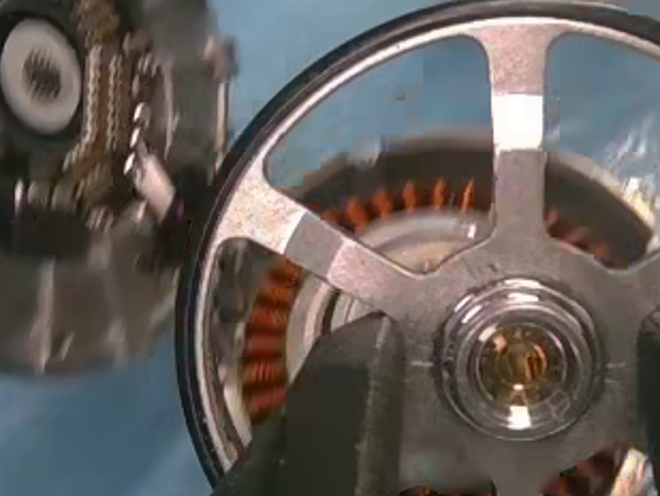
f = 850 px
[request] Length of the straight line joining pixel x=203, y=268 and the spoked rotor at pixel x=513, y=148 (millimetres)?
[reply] 41 millimetres.
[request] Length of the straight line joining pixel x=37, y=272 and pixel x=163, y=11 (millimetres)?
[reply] 56 millimetres.
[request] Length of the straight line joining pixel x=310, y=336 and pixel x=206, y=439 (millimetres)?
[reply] 48 millimetres.
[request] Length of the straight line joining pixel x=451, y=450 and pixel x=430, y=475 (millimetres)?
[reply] 4 millimetres.
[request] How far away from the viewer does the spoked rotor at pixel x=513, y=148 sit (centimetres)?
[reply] 9.8 centimetres.
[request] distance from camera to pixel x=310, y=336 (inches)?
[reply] 6.1 inches.
